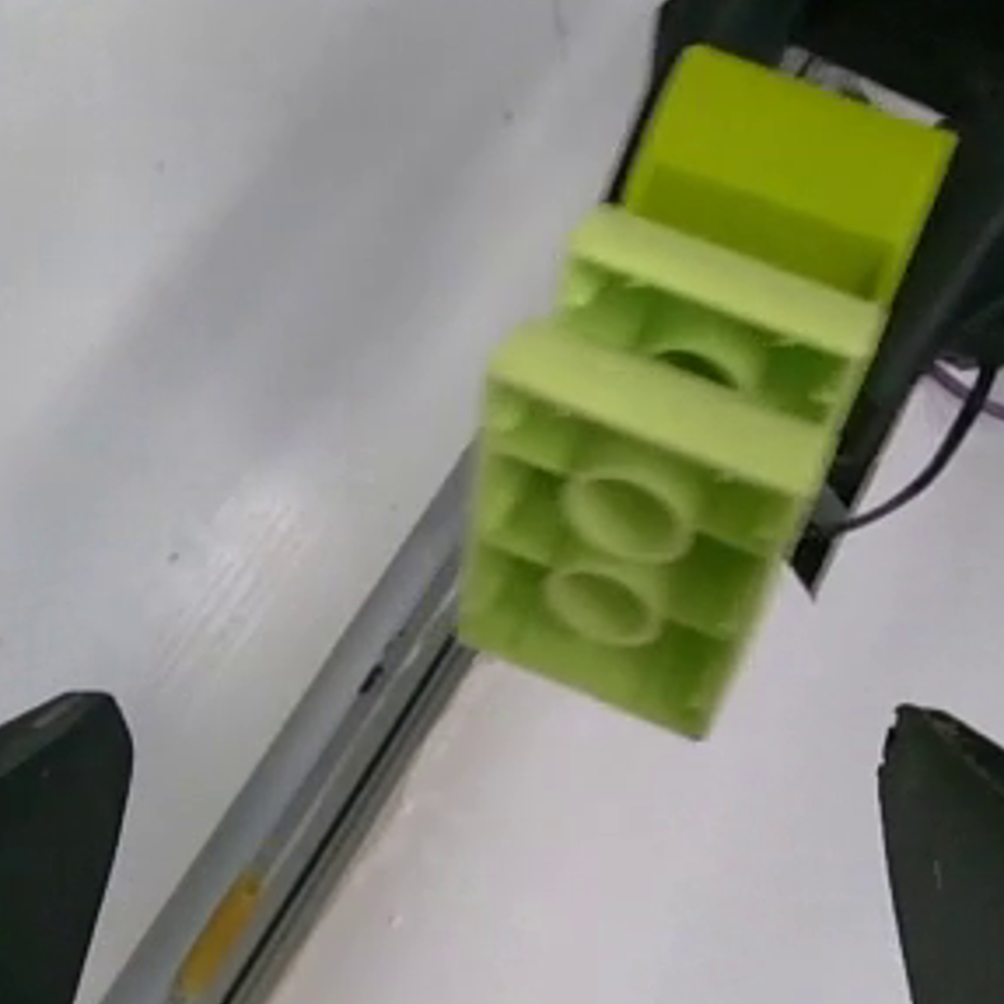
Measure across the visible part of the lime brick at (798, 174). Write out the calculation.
Real span ≈ 3.2 cm
Endpoints: (652, 120), (920, 220)
Apparent span = √((920 − 652)² + (220 − 120)²) = 286 px
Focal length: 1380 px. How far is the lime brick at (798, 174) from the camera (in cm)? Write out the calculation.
Distance from the camera = focal length × real span ÷ apparent span = 1380 × 3.2 ÷ 286 = 15.4 cm
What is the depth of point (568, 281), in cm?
13.9
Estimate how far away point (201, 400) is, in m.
0.414
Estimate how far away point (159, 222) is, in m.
0.407
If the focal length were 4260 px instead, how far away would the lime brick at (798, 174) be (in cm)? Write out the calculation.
Distance from the camera = focal length × real span ÷ apparent span = 4260 × 3.2 ÷ 286 = 47.7 cm
